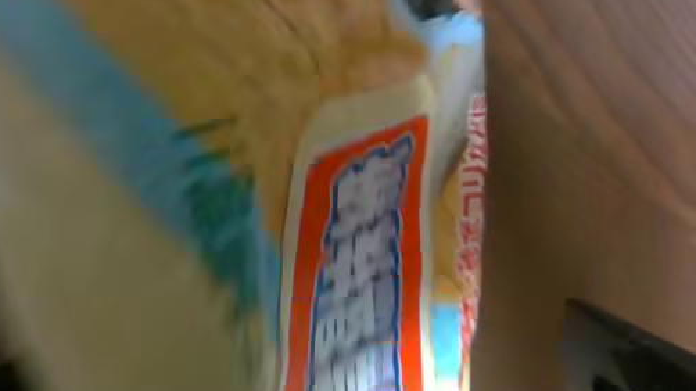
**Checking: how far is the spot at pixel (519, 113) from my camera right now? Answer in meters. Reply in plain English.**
In camera coordinates, the spot at pixel (519, 113) has a depth of 0.176m.

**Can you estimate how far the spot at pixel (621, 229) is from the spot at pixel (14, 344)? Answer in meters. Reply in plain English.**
Measured in 3D, the distance from the spot at pixel (14, 344) to the spot at pixel (621, 229) is 0.251m.

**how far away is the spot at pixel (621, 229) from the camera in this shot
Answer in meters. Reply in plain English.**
The spot at pixel (621, 229) lies at roughly 0.233m from the camera.

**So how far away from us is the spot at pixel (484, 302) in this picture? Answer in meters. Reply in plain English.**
From where the picture was taken, the spot at pixel (484, 302) is about 0.181m away.

